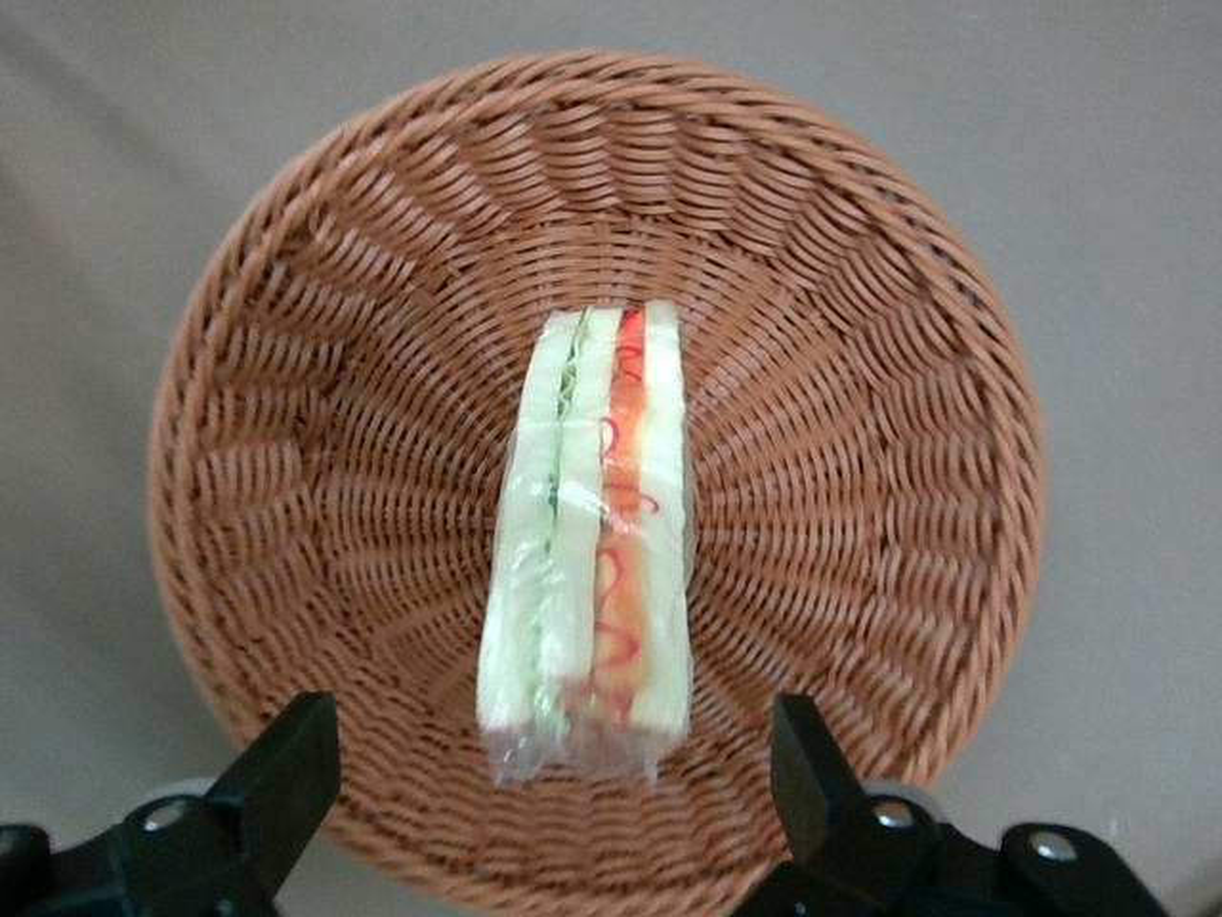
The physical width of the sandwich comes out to 5.3 centimetres.
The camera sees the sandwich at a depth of 19.3 centimetres.
